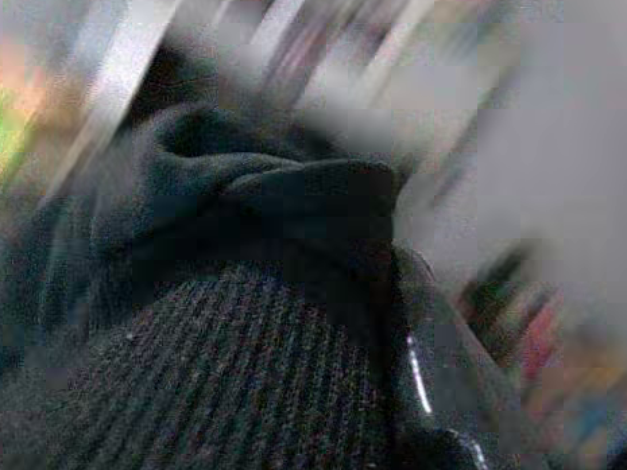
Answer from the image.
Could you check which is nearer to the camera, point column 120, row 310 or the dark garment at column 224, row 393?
It's the dark garment at column 224, row 393.
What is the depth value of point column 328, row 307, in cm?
Point column 328, row 307 sits about 6.8 cm away.
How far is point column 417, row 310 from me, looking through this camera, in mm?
It's 71 mm away.
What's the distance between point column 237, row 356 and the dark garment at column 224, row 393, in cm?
Looks like 0.4 cm.
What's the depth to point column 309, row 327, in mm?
Roughly 64 mm.
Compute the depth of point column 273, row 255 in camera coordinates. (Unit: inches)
Approximately 2.8 in.
